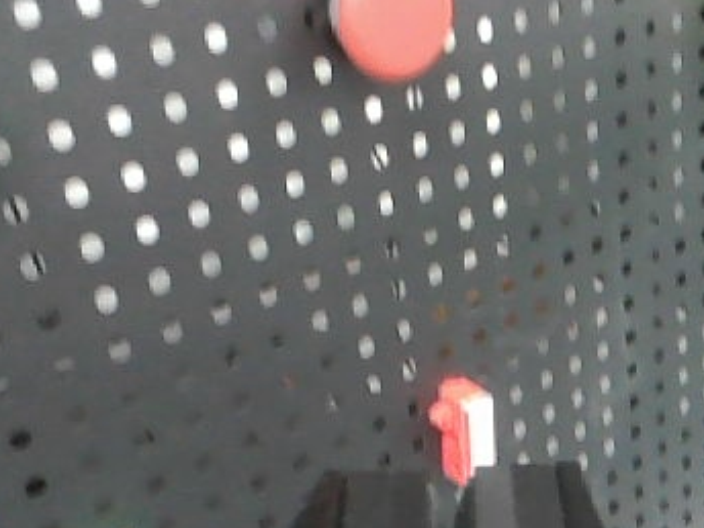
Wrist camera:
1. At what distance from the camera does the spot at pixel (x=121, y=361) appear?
11.7 inches
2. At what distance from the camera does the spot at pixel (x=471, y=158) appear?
13.4 inches
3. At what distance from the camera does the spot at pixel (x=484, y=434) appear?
13.9 inches
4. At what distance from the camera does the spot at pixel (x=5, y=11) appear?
10.2 inches
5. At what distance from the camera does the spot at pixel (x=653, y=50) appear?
14.6 inches
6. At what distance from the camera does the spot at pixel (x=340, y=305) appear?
12.9 inches
